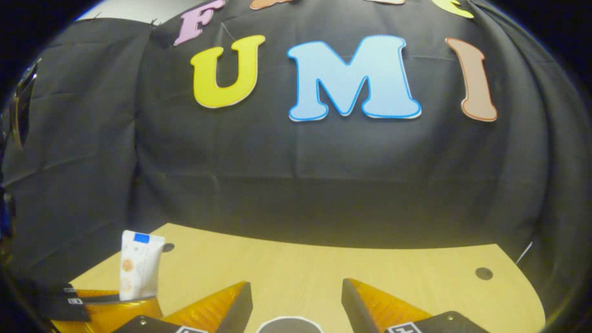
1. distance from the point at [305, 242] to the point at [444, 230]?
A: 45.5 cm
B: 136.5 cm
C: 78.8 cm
A
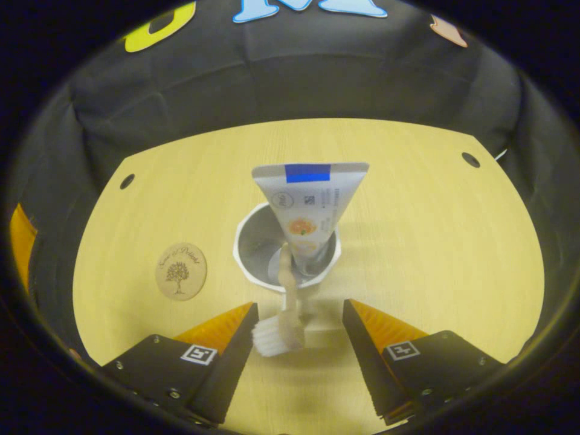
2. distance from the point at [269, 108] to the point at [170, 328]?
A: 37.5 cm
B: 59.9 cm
B
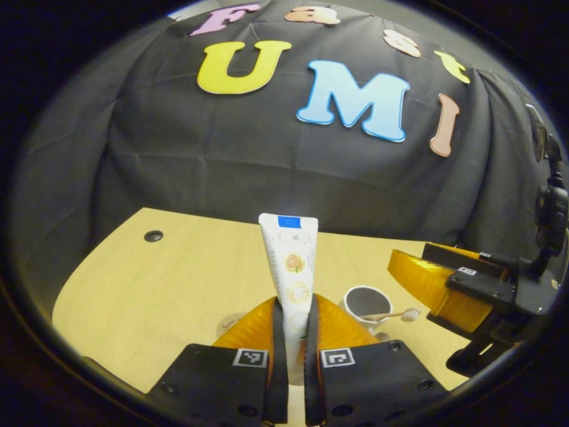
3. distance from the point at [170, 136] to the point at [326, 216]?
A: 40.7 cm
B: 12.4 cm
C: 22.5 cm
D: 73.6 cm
D
